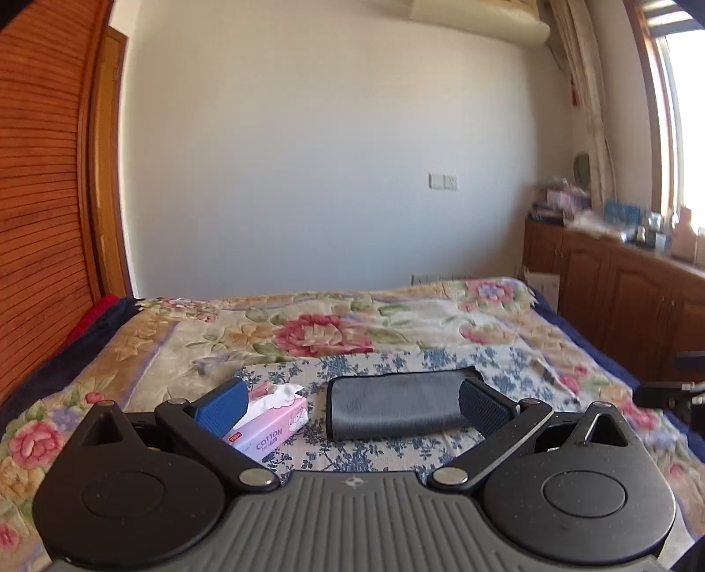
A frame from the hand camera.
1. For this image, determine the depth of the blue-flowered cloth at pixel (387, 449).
45.1cm
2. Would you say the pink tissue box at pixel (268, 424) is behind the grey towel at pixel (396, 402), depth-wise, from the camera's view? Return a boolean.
false
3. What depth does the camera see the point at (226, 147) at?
155.0cm
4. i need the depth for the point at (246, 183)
163.6cm
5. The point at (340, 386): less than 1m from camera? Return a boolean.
true
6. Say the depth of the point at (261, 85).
144.2cm
